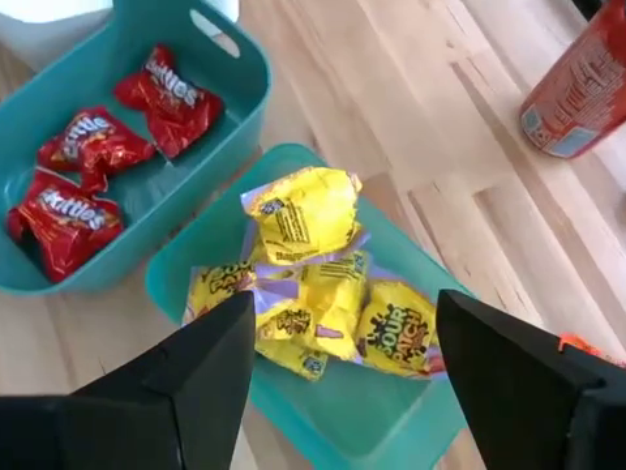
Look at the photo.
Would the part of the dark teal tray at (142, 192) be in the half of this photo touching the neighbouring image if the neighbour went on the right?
no
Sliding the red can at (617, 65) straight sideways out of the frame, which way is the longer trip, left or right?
left
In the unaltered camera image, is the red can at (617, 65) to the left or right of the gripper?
right
